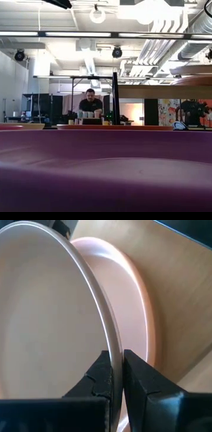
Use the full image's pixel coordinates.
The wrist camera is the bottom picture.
### Looking at this photo, what's the depth of the point at (183, 344)?
About 0.126 m

### For the log: distance between the point at (140, 411) and the peach plate seen at (139, 308)?
About 0.099 m

### What is the distance between the camera and the peach plate seen at (139, 308)?
About 0.155 m

### What's the distance to the point at (140, 411) from the camera position?
About 0.067 m

### Is the point at (40, 355) further away from the camera than the point at (101, 332)? Answer yes or no.
Yes

### which one closer to camera, the point at (69, 279) or the point at (46, 393)?
The point at (69, 279)

### Camera-to-point at (36, 388) range?
About 0.178 m

